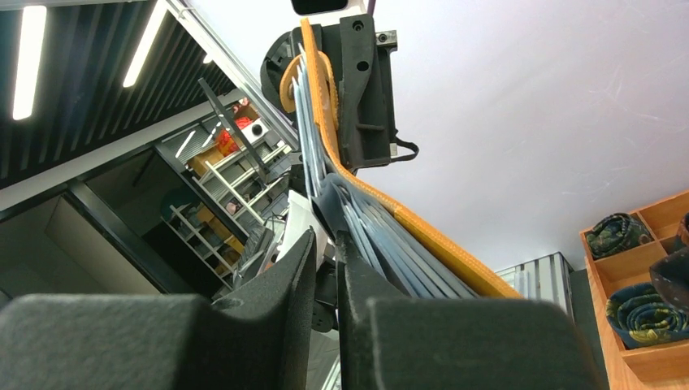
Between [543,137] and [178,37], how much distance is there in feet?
11.956

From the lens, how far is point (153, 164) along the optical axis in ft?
14.469

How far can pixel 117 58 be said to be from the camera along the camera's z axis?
113.93 inches

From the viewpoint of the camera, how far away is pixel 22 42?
2049mm

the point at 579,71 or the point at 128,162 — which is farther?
the point at 128,162

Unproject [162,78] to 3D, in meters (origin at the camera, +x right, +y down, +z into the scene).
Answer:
(-1.902, -1.221, 3.701)

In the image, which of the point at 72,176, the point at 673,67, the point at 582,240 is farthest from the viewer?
the point at 72,176

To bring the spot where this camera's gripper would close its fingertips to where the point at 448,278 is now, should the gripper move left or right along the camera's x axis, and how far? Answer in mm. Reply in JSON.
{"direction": "right", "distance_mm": 37}

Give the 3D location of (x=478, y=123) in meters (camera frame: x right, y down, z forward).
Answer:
(0.242, -0.123, 0.613)

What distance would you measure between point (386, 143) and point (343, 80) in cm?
5.0

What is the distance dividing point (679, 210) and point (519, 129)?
0.261 meters

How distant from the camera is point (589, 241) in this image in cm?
55.3

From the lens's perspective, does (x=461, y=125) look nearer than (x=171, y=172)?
Yes

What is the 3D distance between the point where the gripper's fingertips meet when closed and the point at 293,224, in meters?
0.281

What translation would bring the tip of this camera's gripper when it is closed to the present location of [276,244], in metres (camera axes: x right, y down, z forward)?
(-0.114, 0.076, 0.501)

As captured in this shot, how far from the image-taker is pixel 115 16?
2520 millimetres

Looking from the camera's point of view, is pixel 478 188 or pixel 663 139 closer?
pixel 663 139

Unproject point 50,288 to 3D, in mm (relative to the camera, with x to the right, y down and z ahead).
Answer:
(-3109, 1018, 3702)

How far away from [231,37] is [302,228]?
51.4 cm

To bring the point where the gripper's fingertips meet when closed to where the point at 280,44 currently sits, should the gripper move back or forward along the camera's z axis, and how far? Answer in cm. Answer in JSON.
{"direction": "forward", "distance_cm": 17.1}

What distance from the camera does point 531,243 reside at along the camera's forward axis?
2.251ft

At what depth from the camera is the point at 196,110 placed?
4762mm

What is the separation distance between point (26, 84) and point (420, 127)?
284.8cm

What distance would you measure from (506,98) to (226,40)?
567 millimetres

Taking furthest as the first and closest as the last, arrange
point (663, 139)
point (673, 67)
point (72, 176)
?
point (72, 176), point (663, 139), point (673, 67)

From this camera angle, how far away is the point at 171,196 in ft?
14.258

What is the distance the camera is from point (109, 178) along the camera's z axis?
3997mm
